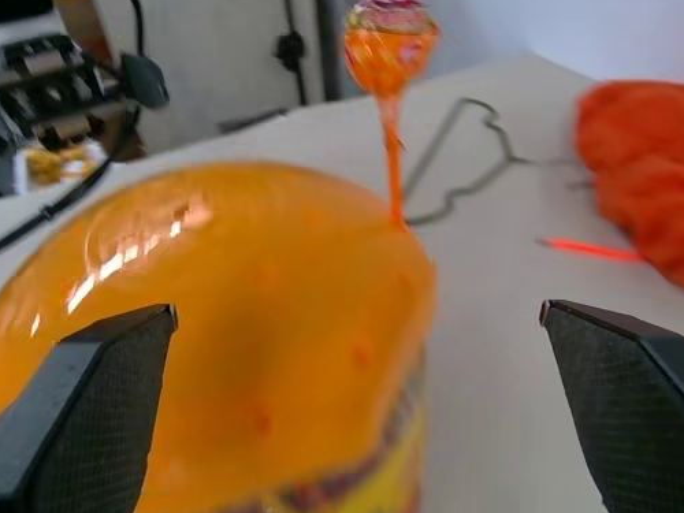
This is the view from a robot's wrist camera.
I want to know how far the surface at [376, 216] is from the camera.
~17.1 centimetres

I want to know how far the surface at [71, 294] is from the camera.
~14.7 centimetres

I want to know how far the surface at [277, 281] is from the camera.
~14.1 centimetres

